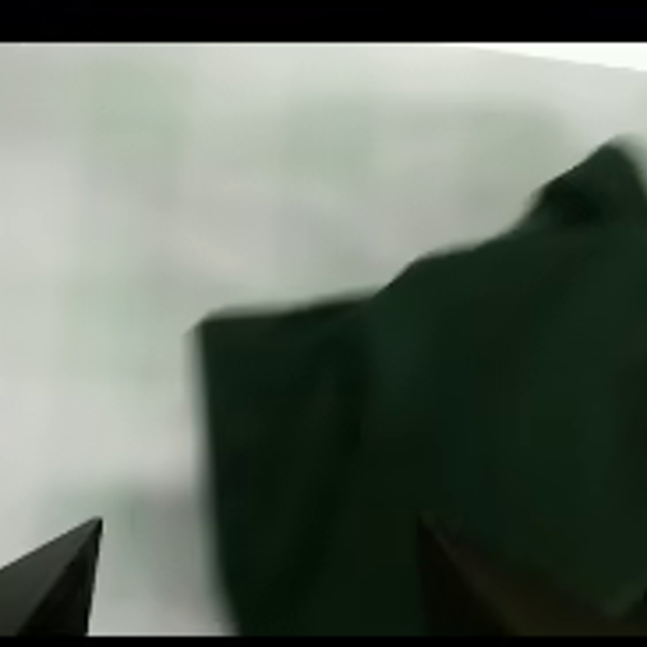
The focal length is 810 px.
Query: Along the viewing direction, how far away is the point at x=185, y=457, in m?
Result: 0.320 m
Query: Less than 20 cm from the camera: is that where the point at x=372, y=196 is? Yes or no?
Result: no
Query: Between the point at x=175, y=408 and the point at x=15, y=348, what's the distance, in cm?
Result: 6.7 cm
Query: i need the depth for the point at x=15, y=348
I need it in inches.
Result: 12.2 in
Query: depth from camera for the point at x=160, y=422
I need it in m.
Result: 0.320 m
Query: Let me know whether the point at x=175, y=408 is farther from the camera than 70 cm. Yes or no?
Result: no
